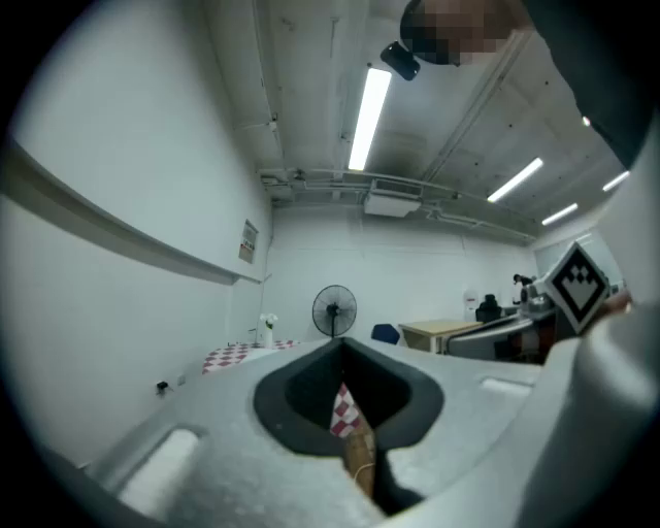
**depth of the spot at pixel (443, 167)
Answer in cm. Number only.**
205.9

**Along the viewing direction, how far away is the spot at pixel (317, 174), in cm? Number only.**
242.4

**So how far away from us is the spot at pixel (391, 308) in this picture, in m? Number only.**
2.661

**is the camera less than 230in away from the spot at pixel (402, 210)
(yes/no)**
Yes

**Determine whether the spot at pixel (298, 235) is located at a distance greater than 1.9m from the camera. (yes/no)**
Yes

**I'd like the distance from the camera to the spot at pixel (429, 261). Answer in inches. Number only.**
117.7

